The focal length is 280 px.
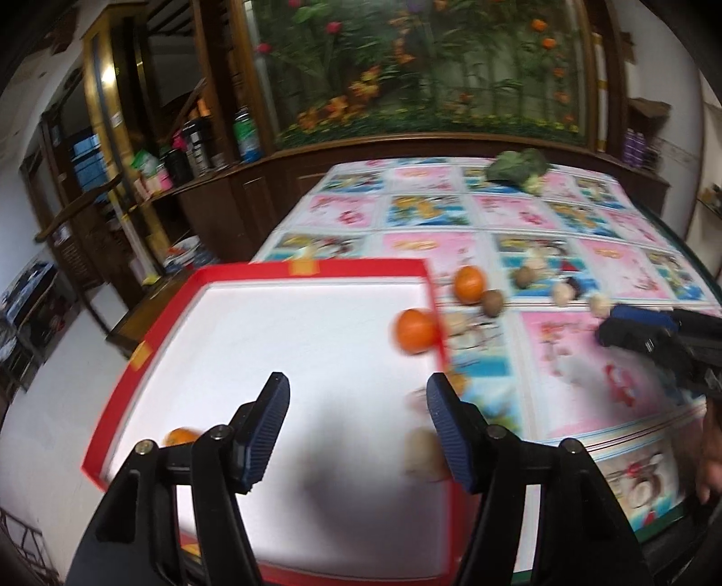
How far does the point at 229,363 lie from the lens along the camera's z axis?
8.50 inches

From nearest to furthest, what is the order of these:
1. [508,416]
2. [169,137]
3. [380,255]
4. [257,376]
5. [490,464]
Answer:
[490,464] → [508,416] → [257,376] → [380,255] → [169,137]

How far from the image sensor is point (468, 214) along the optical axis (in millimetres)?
381

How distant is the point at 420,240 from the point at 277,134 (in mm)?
1343

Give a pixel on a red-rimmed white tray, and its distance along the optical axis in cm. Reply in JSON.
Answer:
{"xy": [312, 267], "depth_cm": 28.0}

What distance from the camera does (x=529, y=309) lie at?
8.95 inches

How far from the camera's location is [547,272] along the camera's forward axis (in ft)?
0.855

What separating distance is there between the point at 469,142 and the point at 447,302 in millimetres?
1205

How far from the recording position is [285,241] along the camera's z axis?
1.219 feet

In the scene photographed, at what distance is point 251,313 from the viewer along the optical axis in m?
0.262

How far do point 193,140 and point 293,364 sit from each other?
5.975ft

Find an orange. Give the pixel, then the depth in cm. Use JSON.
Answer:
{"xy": [414, 330], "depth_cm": 19.3}

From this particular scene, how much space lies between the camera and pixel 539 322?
0.214m

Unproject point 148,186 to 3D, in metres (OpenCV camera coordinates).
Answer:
(-1.394, -0.788, 1.331)

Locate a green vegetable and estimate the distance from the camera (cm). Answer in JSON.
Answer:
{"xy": [519, 170], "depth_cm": 41.9}

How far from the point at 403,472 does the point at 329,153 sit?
1.388m

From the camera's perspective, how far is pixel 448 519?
11.3 centimetres

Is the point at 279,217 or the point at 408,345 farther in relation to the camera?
the point at 279,217

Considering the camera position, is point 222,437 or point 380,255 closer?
point 222,437

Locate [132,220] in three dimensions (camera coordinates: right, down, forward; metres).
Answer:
(-1.585, -0.592, 1.408)
